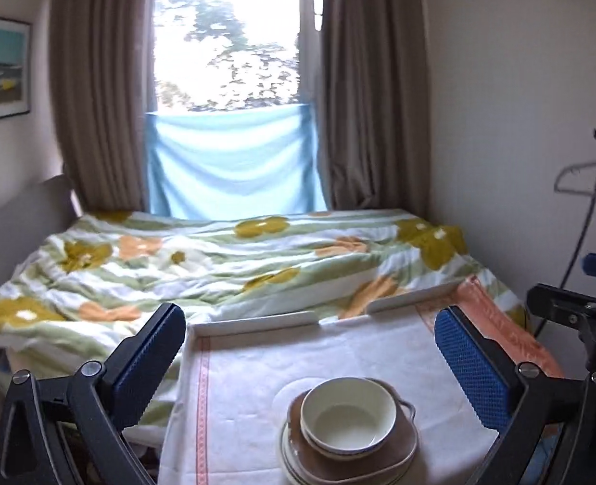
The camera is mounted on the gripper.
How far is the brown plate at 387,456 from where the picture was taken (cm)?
24.8 cm
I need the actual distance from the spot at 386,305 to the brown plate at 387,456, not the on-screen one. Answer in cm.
38.2 cm
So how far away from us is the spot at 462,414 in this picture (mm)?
357 mm
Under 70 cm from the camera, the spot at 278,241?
no
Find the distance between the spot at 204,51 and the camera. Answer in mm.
1362 mm
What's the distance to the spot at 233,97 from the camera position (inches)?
59.4 in
